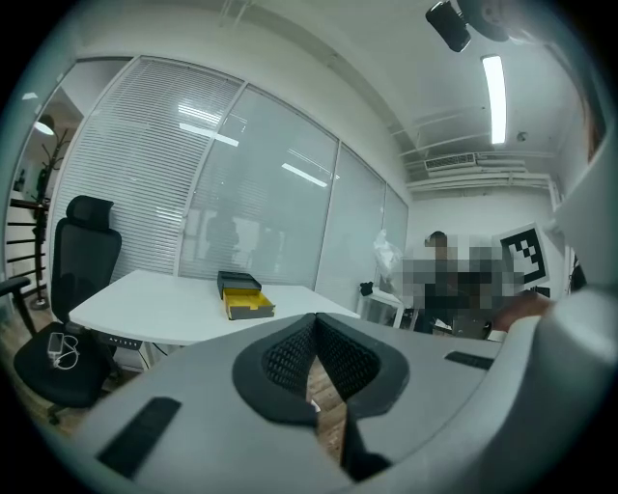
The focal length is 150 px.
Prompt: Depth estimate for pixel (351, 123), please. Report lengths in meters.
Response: 1.444

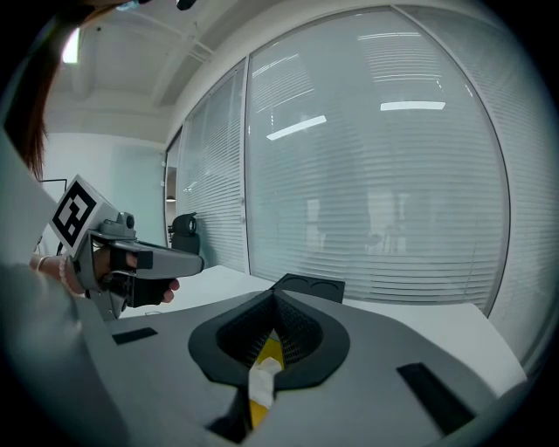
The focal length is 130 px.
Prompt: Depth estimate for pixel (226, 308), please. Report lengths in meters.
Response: 0.071

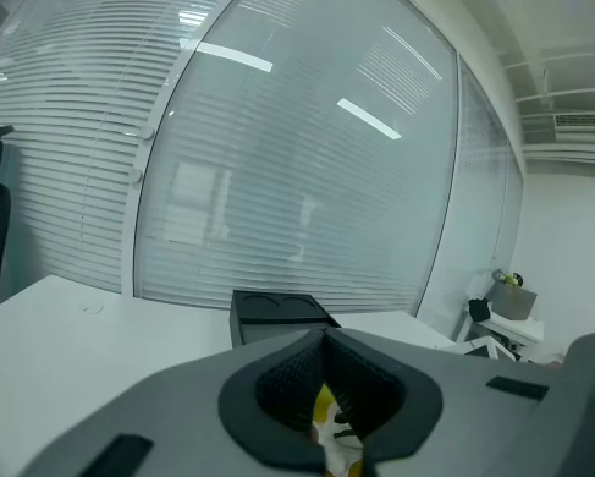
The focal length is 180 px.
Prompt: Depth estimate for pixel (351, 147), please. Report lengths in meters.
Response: 0.491

